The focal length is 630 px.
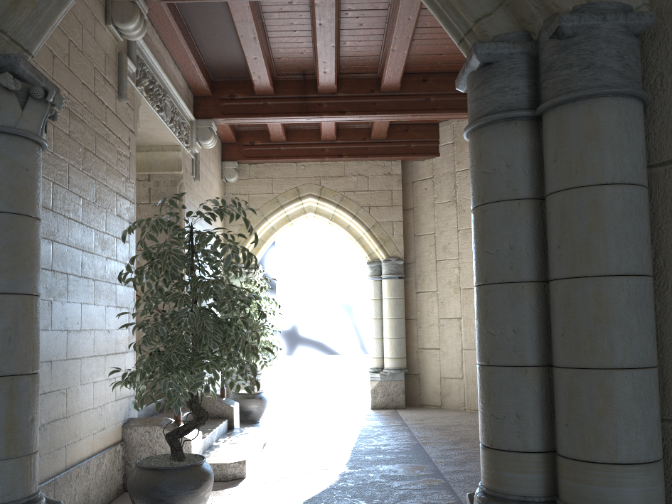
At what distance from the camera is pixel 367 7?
15.8ft

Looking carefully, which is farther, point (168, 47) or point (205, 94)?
point (205, 94)

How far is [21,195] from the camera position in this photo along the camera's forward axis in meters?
1.84

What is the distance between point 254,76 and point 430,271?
3142 mm

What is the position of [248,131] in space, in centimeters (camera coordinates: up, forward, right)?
(141, 750, -103)

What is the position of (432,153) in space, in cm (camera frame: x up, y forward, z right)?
(116, 748, 113)

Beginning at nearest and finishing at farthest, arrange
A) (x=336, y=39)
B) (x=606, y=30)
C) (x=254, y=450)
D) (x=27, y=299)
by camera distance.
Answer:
(x=606, y=30)
(x=27, y=299)
(x=254, y=450)
(x=336, y=39)

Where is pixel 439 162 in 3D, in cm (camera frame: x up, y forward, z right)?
(105, 747, 122)

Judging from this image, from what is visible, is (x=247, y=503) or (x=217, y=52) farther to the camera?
(x=217, y=52)

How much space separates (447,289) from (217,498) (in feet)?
14.3

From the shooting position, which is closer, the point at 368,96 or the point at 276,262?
the point at 368,96

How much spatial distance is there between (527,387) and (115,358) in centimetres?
265

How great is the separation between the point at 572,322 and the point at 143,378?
2.10 m

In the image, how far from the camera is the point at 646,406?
155cm

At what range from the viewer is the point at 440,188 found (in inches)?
293

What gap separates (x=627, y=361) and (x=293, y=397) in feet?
24.7

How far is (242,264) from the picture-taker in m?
7.42

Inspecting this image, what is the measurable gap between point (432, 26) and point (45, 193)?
11.4 feet

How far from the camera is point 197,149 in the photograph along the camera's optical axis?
19.3 feet

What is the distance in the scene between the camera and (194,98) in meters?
6.01

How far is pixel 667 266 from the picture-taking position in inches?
66.1

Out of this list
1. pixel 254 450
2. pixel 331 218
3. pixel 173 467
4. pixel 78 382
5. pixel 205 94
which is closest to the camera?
pixel 173 467

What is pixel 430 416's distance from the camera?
6.58 metres
